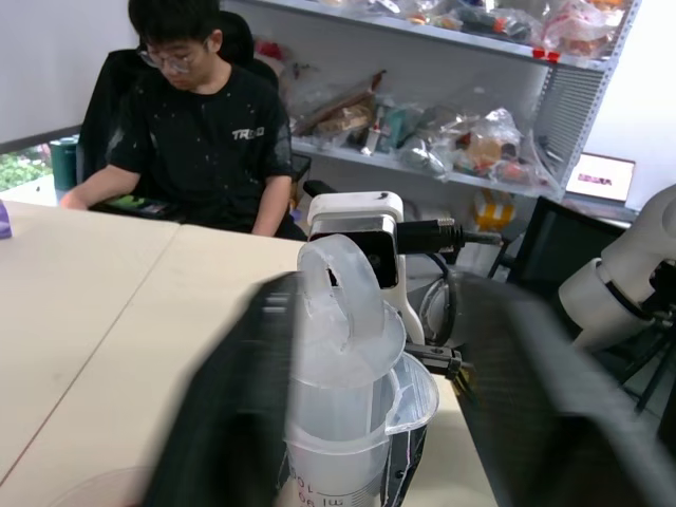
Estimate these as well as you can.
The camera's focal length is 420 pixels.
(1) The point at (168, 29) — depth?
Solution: 88.6 cm
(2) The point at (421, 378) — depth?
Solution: 15.2 cm
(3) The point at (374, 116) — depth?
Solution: 156.0 cm
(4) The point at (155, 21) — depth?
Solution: 87.7 cm
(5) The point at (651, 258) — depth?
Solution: 28.9 cm
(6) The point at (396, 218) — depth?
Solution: 23.5 cm
